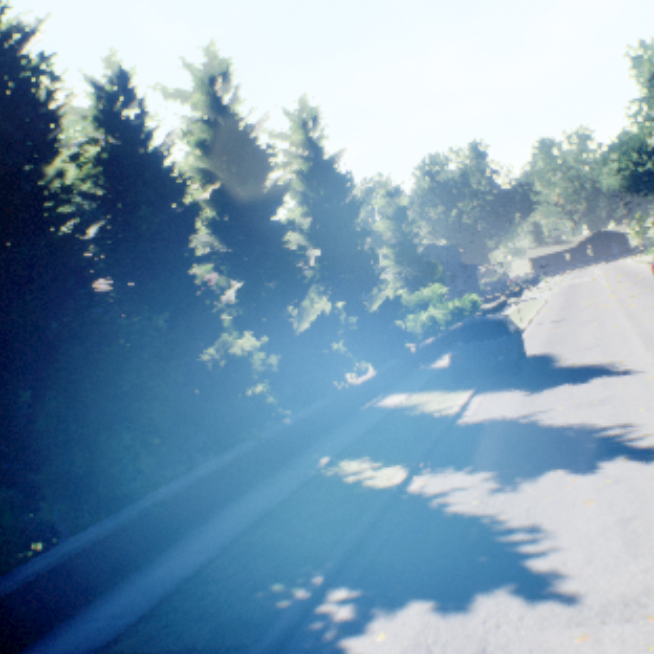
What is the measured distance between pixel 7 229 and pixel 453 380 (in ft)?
40.5

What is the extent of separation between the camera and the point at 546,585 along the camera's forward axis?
6184 mm

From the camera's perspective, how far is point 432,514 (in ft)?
29.5

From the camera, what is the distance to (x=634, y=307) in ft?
94.1

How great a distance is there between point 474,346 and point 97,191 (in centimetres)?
1052

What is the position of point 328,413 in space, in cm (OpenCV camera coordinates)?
(9, 215, 1716)

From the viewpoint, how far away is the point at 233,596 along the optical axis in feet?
25.5

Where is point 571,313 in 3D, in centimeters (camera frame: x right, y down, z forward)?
(1263, -75, 3364)

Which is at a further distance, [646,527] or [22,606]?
[22,606]

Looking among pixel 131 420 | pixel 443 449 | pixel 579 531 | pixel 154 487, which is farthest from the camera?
pixel 154 487

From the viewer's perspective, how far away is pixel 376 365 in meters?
23.9

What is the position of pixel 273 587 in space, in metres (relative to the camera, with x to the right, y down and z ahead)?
(-0.56, 2.86, 7.69)

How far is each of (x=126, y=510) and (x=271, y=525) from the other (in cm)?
211

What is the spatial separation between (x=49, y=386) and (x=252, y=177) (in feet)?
29.5

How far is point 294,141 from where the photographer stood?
24214 mm

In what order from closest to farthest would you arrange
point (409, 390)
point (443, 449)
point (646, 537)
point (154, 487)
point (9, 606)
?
1. point (646, 537)
2. point (9, 606)
3. point (443, 449)
4. point (154, 487)
5. point (409, 390)

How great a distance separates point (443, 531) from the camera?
8281mm

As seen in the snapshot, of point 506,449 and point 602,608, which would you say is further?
point 506,449

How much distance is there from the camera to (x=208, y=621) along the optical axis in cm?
728

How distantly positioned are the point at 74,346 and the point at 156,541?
3412 millimetres

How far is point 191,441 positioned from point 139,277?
364cm

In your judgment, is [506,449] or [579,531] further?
[506,449]

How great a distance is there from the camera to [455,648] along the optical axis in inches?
220
